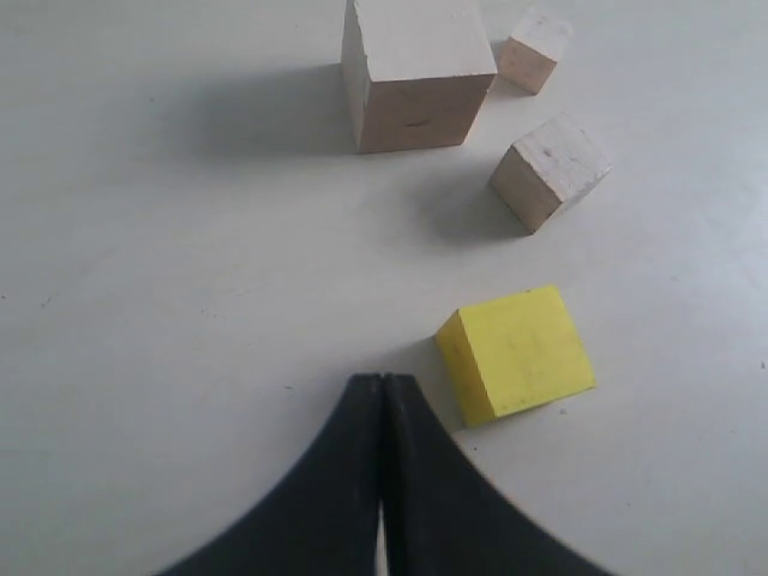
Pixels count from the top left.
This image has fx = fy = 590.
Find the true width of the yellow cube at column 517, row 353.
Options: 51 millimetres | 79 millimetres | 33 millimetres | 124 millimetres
79 millimetres
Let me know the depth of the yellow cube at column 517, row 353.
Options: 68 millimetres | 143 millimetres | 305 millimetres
305 millimetres
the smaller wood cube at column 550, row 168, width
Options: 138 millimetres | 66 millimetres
66 millimetres
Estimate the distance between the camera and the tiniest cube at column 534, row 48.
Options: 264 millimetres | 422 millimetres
422 millimetres
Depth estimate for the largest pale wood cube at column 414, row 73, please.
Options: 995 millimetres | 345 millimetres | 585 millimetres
345 millimetres
